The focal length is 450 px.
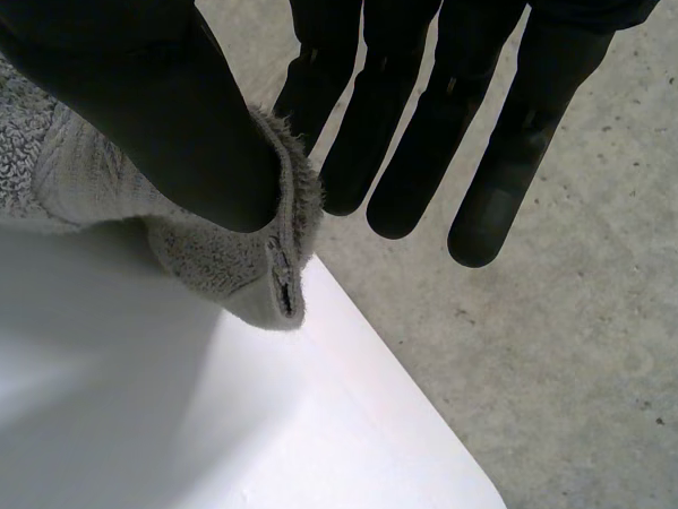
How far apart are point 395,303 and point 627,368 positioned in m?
0.28

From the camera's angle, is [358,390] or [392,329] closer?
[358,390]

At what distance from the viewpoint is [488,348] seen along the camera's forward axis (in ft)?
1.86

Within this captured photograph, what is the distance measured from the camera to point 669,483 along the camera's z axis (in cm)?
51.8

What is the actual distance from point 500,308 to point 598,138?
0.738 ft

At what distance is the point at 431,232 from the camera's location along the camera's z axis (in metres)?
0.57

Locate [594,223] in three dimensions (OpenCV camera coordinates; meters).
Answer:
(0.294, -0.036, 0.512)

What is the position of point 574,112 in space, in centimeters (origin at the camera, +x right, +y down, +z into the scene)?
(26.9, -16.2, 50.6)

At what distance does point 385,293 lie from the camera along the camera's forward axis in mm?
602

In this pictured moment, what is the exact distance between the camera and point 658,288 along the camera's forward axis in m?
0.50

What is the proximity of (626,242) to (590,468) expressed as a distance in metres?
0.28

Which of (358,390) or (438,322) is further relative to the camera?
(438,322)

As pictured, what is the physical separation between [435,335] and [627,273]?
234 millimetres

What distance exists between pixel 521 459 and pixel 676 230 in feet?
1.08

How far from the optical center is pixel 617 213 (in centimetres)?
50.3

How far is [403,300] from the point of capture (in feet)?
1.95

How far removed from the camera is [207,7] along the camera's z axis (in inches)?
25.23

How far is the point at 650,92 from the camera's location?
0.48 metres

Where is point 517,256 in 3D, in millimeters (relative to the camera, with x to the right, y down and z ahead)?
(217, 2, 542)

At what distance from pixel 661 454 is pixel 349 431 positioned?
396 millimetres
